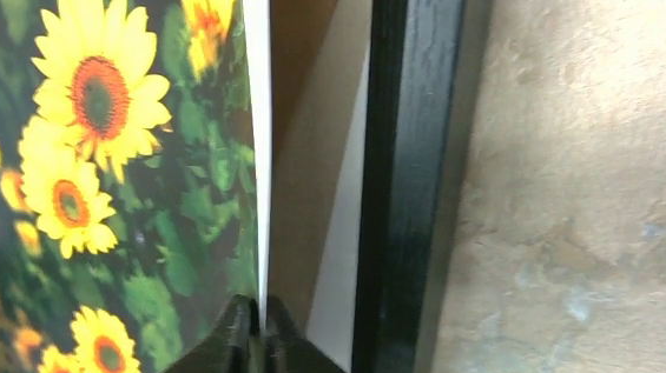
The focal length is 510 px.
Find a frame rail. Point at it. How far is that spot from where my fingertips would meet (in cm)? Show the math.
Where the fingertips would meet: at (254, 305), depth: about 15.0 cm
Frame rail: at (411, 162), depth: about 12.8 cm
Forward = object depth - fingertip depth = 12.8 - 15.0 = -2.2 cm
Right of the fingertips: about 4.0 cm
Down from the fingertips: about -3.8 cm
Total distance = sqrt(forward^2 + right^2 + down^2) = sqrt((-2.2)^2 + 4.0^2 + (-3.8)^2) = 5.9 cm
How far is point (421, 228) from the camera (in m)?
0.136
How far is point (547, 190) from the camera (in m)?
0.126
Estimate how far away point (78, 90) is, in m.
0.184
